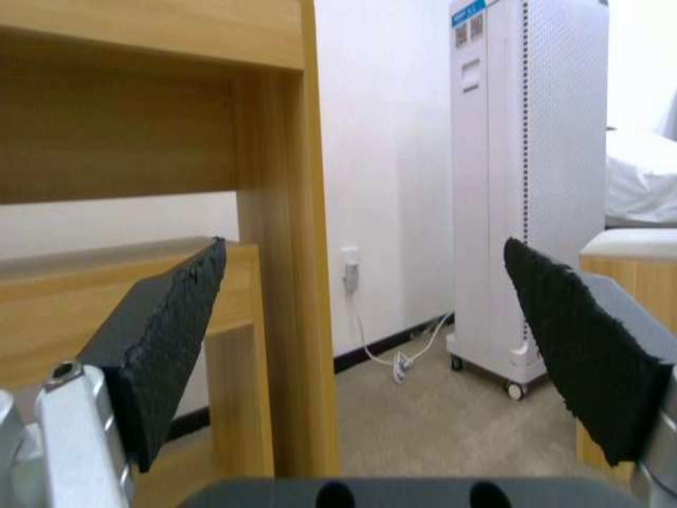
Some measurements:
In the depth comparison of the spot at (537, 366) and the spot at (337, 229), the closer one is the spot at (537, 366).
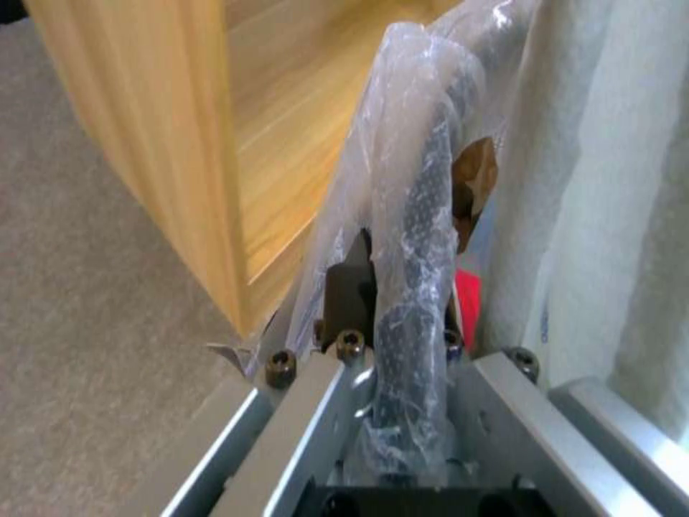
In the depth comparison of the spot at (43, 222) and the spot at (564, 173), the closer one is the spot at (564, 173).
